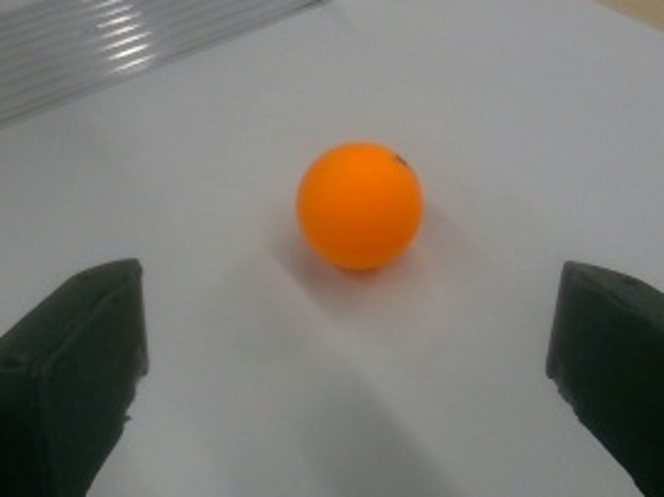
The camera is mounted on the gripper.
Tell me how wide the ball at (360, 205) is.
1.6 inches
